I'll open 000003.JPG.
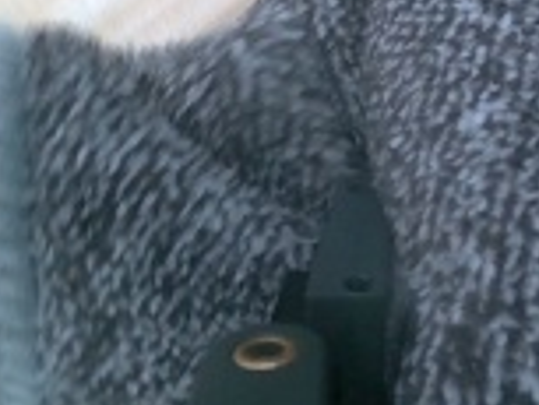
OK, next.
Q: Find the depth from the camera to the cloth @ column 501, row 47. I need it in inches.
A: 3.2 inches
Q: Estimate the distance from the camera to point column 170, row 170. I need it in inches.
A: 4.1 inches
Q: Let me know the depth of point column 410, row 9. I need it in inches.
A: 3.5 inches
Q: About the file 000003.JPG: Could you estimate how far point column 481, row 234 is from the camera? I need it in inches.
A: 2.9 inches
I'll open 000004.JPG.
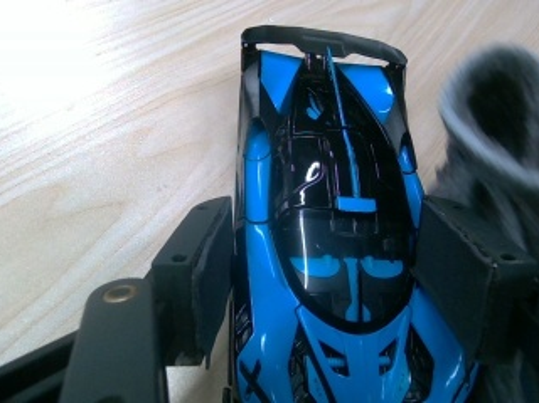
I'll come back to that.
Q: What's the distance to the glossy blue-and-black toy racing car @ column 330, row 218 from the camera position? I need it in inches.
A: 3.6 inches
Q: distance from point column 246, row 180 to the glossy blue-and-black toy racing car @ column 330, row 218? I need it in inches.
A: 1.0 inches
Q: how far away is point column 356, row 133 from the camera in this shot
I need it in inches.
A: 4.2 inches
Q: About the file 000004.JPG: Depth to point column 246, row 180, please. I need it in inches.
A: 3.9 inches
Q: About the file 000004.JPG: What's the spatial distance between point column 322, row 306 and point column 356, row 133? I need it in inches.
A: 2.0 inches
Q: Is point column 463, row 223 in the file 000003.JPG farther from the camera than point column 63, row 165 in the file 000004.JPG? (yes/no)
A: no
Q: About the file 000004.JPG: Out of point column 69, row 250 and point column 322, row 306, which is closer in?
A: point column 322, row 306
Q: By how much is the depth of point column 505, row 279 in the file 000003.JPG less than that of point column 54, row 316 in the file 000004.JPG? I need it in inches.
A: 1.6 inches
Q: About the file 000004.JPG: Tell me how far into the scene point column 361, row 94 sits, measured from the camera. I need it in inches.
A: 4.8 inches
